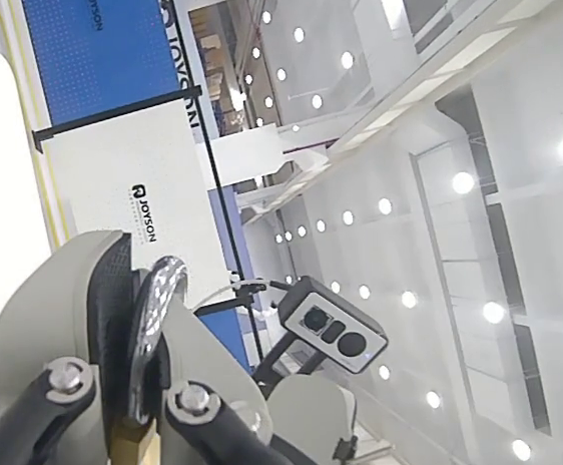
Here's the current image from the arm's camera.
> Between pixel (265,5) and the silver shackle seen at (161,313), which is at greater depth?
Pixel (265,5).
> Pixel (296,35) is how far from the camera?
718.1 cm.
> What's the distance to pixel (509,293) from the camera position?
565.3 cm.
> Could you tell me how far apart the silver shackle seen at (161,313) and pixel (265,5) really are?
811.6 cm.
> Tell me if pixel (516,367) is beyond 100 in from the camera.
Yes.
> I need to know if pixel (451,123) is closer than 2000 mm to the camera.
No.
